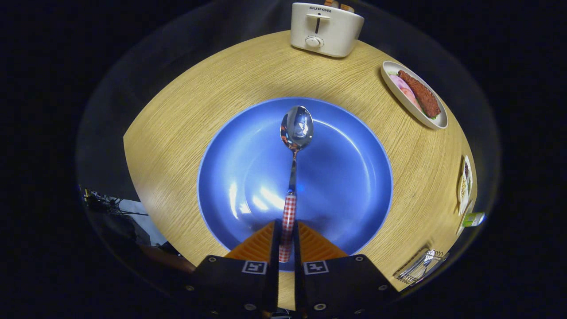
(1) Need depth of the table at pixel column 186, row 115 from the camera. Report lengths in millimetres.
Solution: 188 millimetres
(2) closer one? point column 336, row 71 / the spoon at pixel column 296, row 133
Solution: the spoon at pixel column 296, row 133
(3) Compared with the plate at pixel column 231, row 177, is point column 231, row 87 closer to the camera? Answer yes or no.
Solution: no
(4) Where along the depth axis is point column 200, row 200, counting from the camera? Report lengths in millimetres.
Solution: 125 millimetres
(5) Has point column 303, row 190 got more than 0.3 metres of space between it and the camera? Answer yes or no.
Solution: no
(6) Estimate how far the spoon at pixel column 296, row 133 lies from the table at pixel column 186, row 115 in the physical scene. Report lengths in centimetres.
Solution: 19.3 centimetres
